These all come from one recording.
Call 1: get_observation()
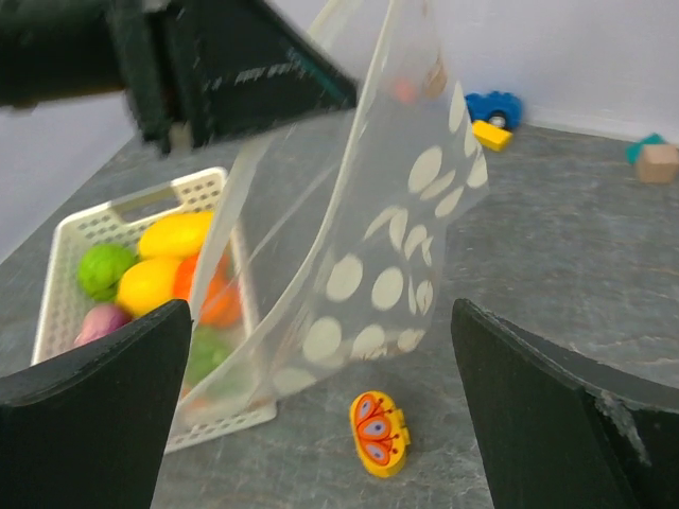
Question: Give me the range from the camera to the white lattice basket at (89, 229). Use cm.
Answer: 53.9 cm

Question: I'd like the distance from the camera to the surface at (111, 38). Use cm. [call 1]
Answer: 14.7 cm

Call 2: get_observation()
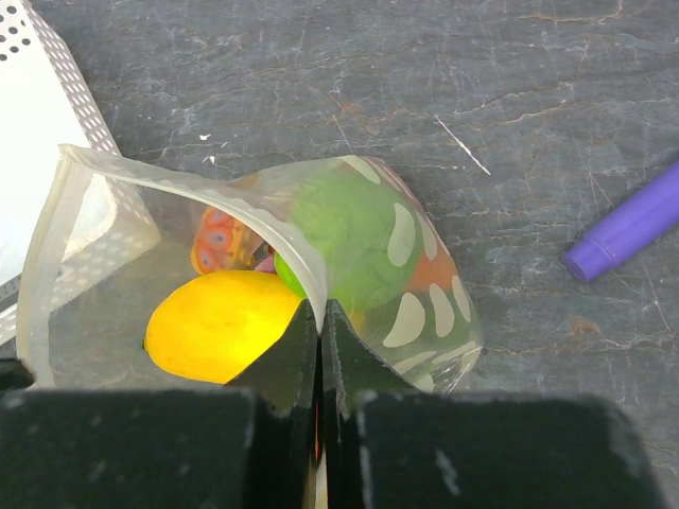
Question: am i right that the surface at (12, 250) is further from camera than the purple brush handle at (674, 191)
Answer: Yes

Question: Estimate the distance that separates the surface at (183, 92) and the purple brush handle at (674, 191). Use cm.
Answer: 41.4 cm

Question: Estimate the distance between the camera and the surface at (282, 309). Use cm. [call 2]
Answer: 23.3 cm

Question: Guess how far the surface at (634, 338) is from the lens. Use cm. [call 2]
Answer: 32.6 cm

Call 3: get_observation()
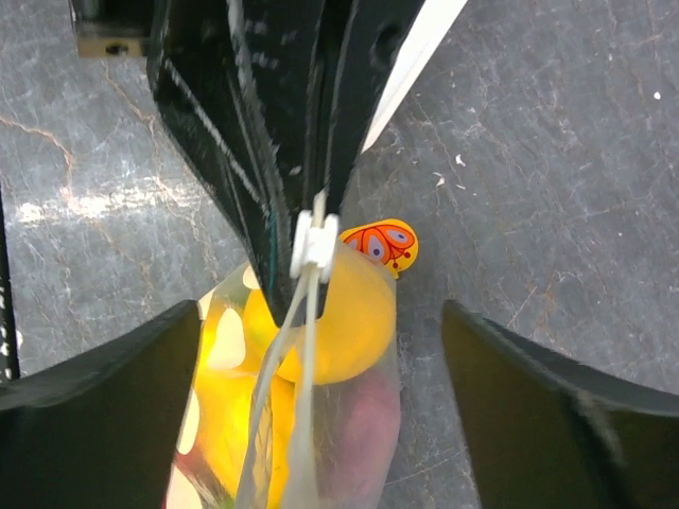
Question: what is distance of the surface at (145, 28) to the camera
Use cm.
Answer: 12.1 cm

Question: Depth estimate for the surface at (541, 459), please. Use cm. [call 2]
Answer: 3.2 cm

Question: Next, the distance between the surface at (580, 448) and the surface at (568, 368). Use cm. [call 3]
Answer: 2.4 cm

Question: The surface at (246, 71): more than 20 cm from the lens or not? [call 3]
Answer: No

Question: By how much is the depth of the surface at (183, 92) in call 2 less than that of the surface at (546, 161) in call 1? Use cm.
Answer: 12.2 cm

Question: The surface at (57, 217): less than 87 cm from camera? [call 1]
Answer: Yes

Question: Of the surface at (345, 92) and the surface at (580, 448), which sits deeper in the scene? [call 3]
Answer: The surface at (345, 92)

